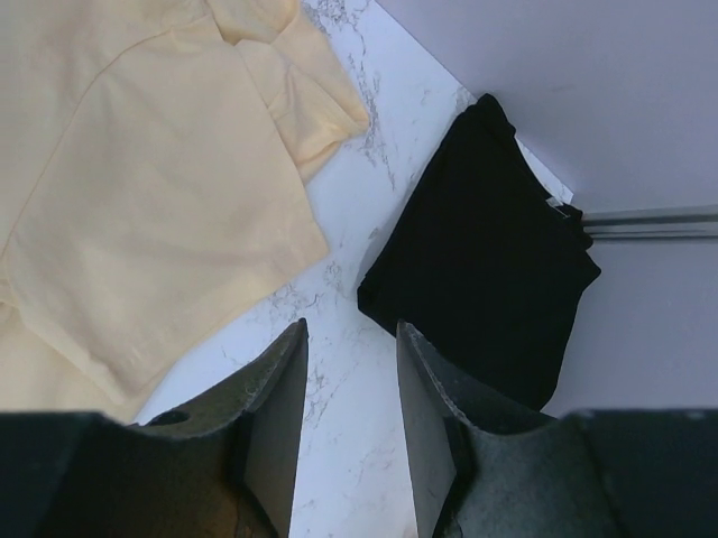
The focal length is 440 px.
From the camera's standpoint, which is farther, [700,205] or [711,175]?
[700,205]

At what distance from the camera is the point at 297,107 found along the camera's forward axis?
13.52 inches

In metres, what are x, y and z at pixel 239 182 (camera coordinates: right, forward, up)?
(-0.087, 0.324, 0.065)

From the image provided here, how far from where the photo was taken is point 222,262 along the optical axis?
1.052ft

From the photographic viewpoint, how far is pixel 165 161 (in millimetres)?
298

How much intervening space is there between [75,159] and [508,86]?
1.170 ft

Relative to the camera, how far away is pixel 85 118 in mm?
273

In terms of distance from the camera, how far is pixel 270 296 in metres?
0.34

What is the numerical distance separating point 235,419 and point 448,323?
34.1 cm

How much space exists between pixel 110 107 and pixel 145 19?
0.211ft

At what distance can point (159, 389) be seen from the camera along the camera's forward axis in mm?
303

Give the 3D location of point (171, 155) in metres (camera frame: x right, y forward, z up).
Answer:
(-0.128, 0.300, 0.079)

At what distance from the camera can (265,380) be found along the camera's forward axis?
0.304ft

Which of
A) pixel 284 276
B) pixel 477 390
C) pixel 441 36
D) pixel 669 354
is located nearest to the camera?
pixel 477 390

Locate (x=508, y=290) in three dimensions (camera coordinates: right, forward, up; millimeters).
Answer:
(148, 428, -20)

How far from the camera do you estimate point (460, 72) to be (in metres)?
0.41

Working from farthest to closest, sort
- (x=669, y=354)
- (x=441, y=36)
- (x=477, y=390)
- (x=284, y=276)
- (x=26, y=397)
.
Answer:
(x=669, y=354), (x=441, y=36), (x=284, y=276), (x=26, y=397), (x=477, y=390)

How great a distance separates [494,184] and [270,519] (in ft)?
1.26

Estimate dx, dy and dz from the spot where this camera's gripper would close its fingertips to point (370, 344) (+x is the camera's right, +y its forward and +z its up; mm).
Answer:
(14, 239, -45)

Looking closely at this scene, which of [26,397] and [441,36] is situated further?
[441,36]

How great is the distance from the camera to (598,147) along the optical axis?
425 mm

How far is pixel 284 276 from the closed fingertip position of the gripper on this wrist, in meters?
0.20

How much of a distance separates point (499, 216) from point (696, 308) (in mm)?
216

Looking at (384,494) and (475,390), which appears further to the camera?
(384,494)

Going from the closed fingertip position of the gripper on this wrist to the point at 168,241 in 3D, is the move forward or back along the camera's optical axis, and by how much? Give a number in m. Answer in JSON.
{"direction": "forward", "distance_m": 0.153}

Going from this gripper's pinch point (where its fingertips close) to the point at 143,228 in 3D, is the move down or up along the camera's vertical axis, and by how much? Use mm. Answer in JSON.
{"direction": "up", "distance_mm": 49}

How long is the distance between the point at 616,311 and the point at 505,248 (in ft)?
0.58
